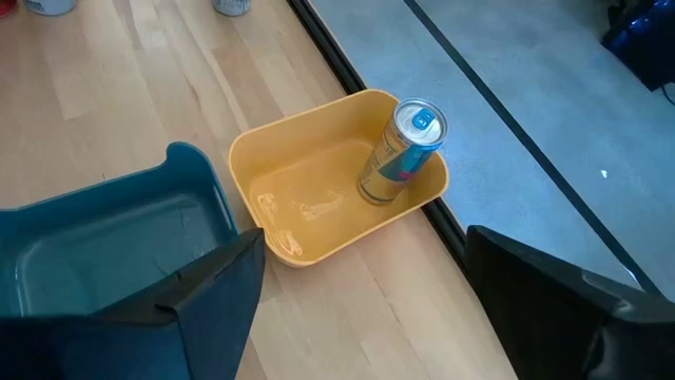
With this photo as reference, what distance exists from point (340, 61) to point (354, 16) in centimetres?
155.4

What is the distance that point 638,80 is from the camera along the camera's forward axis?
211.8cm

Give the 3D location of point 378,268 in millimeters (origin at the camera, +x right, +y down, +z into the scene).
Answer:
(47, 89, 385)

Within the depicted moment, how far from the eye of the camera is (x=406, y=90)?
1683 mm

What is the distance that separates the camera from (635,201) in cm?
167.4

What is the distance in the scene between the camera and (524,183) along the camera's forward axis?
1581 millimetres

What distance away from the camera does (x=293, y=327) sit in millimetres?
342

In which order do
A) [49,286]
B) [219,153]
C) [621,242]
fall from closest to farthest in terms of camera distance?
[49,286]
[219,153]
[621,242]

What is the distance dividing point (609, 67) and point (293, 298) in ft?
8.650

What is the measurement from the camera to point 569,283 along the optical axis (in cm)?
7.1

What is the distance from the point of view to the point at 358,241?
39.4 centimetres

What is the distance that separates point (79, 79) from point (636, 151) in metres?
2.401

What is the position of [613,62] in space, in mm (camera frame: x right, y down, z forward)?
(1757, -804, 2149)

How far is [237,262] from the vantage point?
81mm

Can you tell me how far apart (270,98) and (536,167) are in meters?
1.580

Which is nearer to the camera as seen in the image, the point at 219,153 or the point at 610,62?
the point at 219,153

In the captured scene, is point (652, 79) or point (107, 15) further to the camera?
point (652, 79)

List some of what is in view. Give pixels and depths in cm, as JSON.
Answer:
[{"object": "gold can", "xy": [404, 150], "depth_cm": 31.5}]
